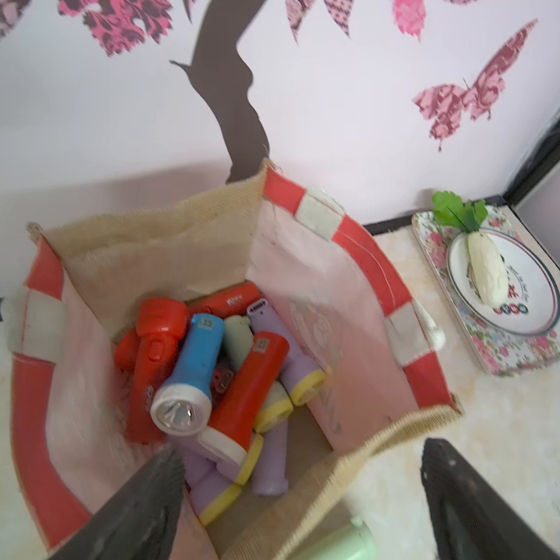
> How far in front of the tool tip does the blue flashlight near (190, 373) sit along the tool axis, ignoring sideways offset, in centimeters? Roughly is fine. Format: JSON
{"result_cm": 16}
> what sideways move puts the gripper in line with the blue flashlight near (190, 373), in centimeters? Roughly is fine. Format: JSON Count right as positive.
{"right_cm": -10}
